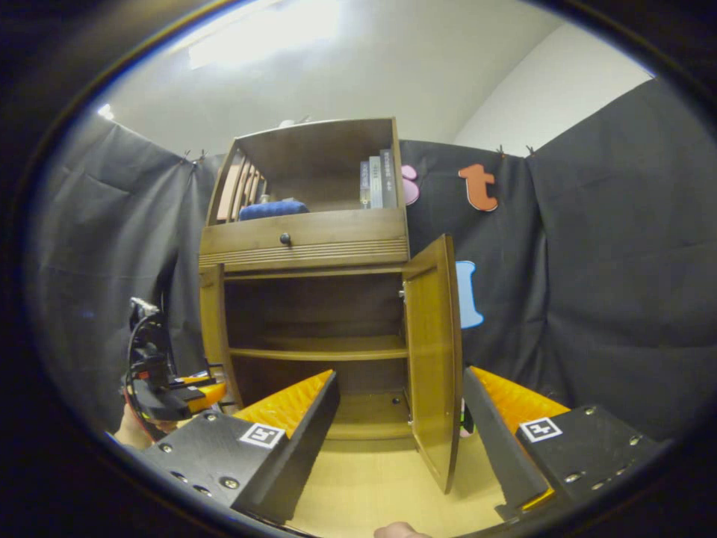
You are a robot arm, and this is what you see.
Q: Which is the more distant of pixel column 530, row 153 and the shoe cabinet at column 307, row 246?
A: pixel column 530, row 153
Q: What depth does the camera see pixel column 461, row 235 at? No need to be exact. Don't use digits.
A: one thousand three millimetres
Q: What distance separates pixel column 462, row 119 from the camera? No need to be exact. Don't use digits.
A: two thousand three hundred sixty-two millimetres
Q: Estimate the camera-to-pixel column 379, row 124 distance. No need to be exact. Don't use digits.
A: seven hundred twenty-five millimetres
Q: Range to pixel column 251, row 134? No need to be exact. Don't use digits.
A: seven hundred thirty-six millimetres
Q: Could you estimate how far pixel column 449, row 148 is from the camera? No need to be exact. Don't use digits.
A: one thousand one hundred nineteen millimetres
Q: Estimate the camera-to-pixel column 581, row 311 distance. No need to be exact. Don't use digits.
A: six hundred forty-one millimetres
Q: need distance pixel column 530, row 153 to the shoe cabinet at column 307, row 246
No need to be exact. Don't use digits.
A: one thousand four hundred sixty-one millimetres
